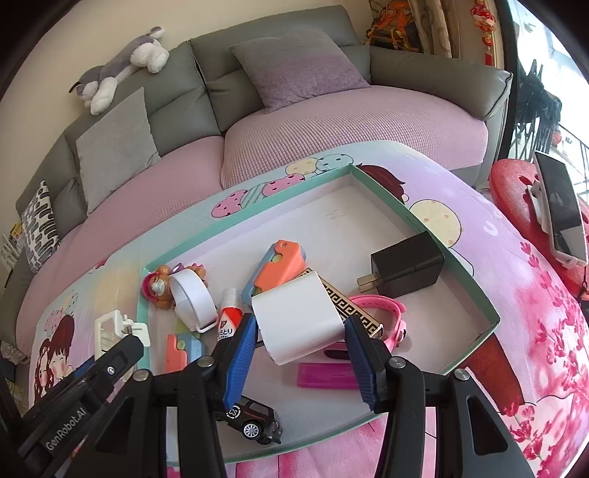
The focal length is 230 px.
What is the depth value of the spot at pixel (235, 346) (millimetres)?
That's 87mm.
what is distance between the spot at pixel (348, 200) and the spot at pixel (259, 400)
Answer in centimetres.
~22.6cm
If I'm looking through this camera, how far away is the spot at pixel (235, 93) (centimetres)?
The spot at pixel (235, 93) sits about 67.8cm away.
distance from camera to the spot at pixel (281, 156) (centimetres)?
Roughly 42.1cm.
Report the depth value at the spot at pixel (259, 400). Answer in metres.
That's 0.151m.
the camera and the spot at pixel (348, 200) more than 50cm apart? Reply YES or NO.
NO
